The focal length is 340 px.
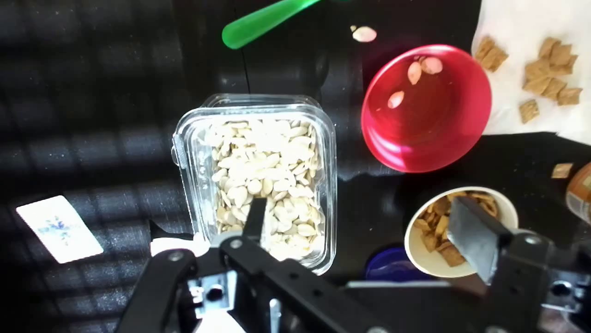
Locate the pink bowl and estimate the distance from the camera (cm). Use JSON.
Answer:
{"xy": [443, 120], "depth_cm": 35.9}

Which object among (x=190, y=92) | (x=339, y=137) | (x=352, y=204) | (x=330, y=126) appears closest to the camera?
(x=330, y=126)

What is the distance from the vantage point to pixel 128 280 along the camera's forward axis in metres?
0.465

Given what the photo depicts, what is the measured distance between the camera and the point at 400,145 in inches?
14.46

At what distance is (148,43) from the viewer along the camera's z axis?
0.327 metres

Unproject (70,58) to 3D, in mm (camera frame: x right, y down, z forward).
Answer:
(-223, -109, 333)

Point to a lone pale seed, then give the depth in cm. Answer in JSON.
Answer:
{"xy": [364, 34], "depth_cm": 32.4}

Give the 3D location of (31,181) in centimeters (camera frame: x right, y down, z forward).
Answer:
(-31.0, 1.4, 39.4)

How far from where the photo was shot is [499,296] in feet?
0.265

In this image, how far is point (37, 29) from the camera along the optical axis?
321mm

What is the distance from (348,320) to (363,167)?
0.328 meters

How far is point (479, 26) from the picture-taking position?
12.65 inches

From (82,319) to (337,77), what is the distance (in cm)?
49.9

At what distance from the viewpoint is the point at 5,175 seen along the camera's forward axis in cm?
39.1

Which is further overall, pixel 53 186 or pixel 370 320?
pixel 53 186

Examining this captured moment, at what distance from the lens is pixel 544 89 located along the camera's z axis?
1.124ft

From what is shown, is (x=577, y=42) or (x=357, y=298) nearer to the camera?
(x=357, y=298)

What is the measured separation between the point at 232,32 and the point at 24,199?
32.4 cm

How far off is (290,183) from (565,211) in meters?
0.345
